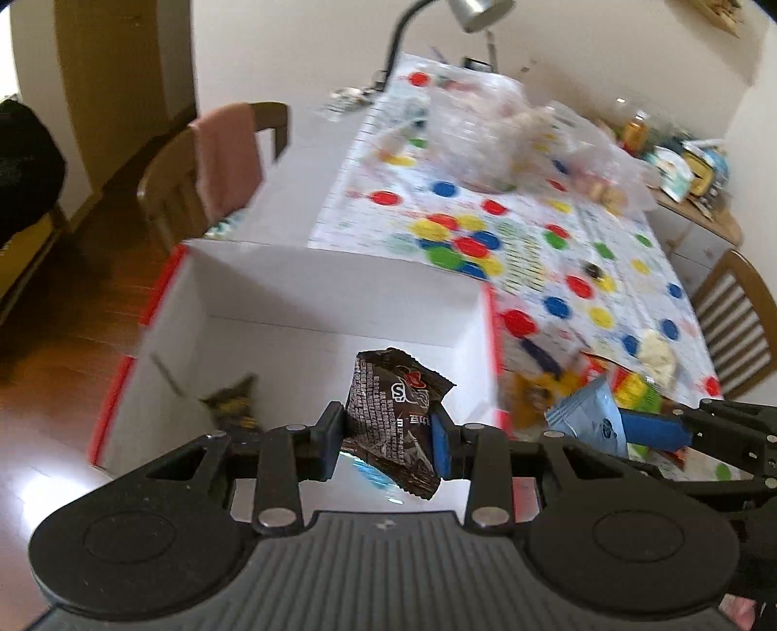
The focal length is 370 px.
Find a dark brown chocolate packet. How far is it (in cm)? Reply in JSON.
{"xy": [392, 393], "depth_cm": 13.1}
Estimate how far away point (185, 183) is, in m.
0.581
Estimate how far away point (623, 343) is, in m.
0.406
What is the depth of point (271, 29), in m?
0.694
